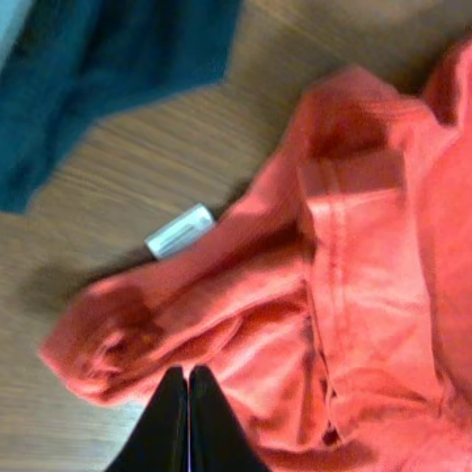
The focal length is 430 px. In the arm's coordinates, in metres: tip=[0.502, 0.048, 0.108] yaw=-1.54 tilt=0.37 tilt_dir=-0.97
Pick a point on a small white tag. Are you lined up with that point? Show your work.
Small white tag: pixel (175, 236)
Spot straight below the gripper: (115, 249)
Error right in the picture ≈ 0.029 m
Error up in the picture ≈ 0.004 m
Picture right, in the arm's axes = (cos(yaw), sin(yaw)) = (cos(-1.54), sin(-1.54)) = (0.031, -1.000)
Picture up, in the arm's axes = (-sin(yaw), cos(yaw)) = (1.000, 0.031)
Move = error right · picture right + error up · picture up = 0.029 · (0.031, -1.000) + 0.004 · (1.000, 0.031) = (0.005, -0.029) m
Goal = tip + move = (0.502, 0.048) + (0.005, -0.029) = (0.507, 0.019) m
Length of the move = √(0.005² + (-0.029)²) = 0.029 m
Lined up (within 0.02 m)? 0.029 ≥ 0.02, so no
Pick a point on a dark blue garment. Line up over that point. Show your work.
Dark blue garment: pixel (108, 54)
Spot straight below the gripper: (115, 249)
Error right in the picture ≈ -0.005 m
Error up in the picture ≈ 0.081 m
Picture right, in the arm's axes = (cos(yaw), sin(yaw)) = (cos(-1.54), sin(-1.54)) = (0.031, -1.000)
Picture up, in the arm's axes = (-sin(yaw), cos(yaw)) = (1.000, 0.031)
Move = error right · picture right + error up · picture up = -0.005 · (0.031, -1.000) + 0.081 · (1.000, 0.031) = (0.081, 0.008) m
Goal = tip + move = (0.502, 0.048) + (0.081, 0.008) = (0.583, 0.056) m
Length of the move = √(0.081² + 0.008²) = 0.081 m
Already lined up (within 0.02 m)? 0.081 ≥ 0.02, so no
